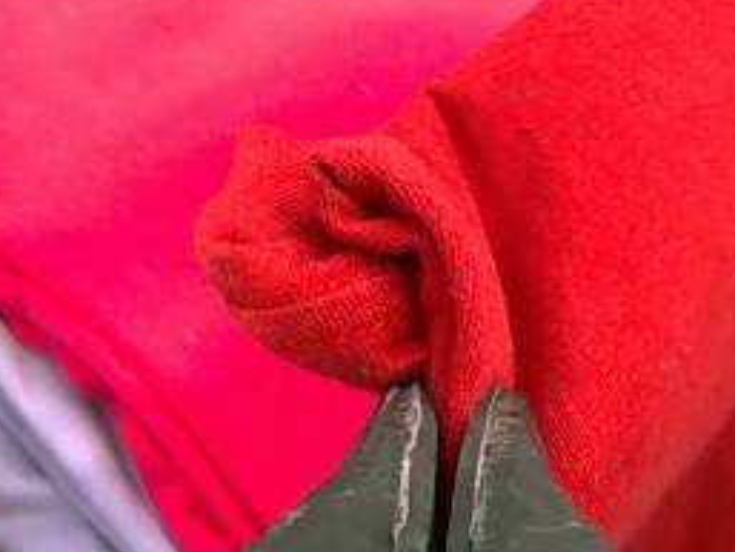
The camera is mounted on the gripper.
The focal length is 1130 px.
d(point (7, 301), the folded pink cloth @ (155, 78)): 7.3 cm
